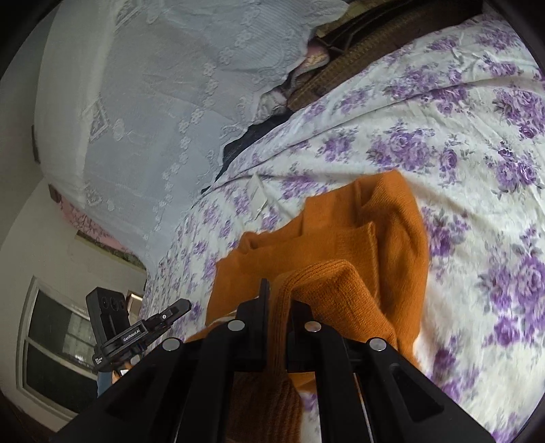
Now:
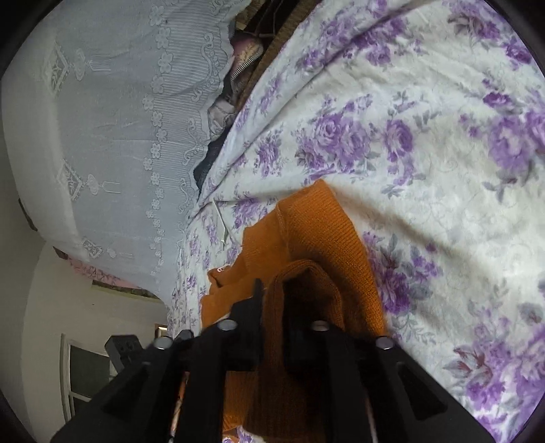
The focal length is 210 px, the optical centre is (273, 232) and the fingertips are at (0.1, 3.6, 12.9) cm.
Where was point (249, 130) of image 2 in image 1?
[325, 122]
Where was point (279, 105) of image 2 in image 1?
[360, 112]
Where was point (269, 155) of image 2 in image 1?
[338, 146]
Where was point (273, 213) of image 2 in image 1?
[347, 187]
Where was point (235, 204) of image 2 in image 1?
[283, 180]
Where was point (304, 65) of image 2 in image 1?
[392, 92]
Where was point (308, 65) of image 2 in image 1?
[395, 94]
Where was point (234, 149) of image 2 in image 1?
[299, 133]
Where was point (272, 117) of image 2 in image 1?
[350, 119]
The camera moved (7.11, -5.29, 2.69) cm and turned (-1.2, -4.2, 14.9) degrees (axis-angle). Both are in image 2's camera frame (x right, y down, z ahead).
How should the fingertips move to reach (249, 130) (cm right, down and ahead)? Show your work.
Match in image 1: (325, 122)
Lens distortion: too large to triangulate
Depth by eye ≈ 21.3 cm
Right of the camera ≈ -2.7 cm
Down from the camera ≈ -11.3 cm
From the fingertips = (right, down, depth) - fingertips = (-2.7, -11.3, 21.3) - (0.1, 3.6, 12.9) = (-2.8, -14.9, 8.4) cm
Between the fingers? no
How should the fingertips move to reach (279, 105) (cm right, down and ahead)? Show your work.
Match in image 1: (360, 112)
Lens distortion: too large to triangulate
Depth by eye ≈ 16.6 cm
Right of the camera ≈ 0.5 cm
Down from the camera ≈ -11.5 cm
From the fingertips = (right, down, depth) - fingertips = (0.5, -11.5, 16.6) - (0.1, 3.6, 12.9) = (0.4, -15.1, 3.7) cm
Between the fingers? no
